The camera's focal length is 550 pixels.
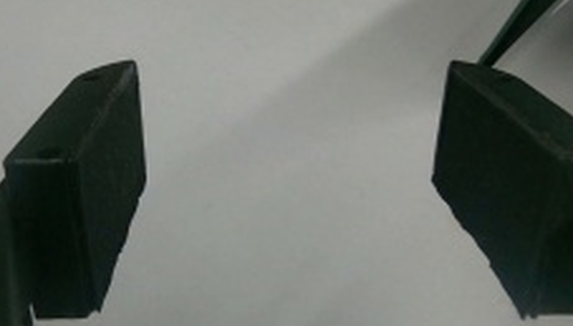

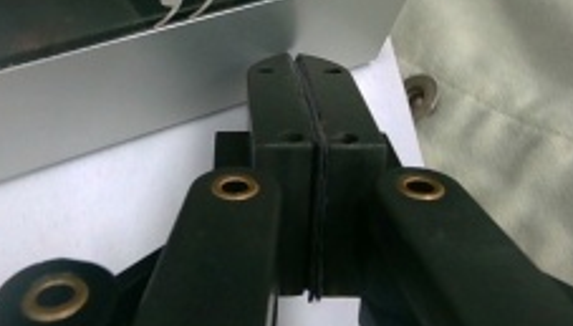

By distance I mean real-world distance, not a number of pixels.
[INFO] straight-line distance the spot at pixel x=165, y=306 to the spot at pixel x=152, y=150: 2.2 in.
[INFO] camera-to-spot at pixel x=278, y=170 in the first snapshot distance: 8.0 in.
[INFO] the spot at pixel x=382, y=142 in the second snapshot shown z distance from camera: 3.0 in.
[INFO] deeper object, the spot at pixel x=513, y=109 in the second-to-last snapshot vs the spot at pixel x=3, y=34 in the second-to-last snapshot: The spot at pixel x=3, y=34 in the second-to-last snapshot.
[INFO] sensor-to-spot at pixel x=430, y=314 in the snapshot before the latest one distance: 7.1 in.
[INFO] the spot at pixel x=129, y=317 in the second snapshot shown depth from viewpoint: 2.4 in.
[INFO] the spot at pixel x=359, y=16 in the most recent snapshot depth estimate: 3.8 in.
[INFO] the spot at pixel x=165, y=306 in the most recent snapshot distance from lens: 2.1 in.
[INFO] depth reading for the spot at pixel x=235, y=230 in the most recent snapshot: 2.5 in.
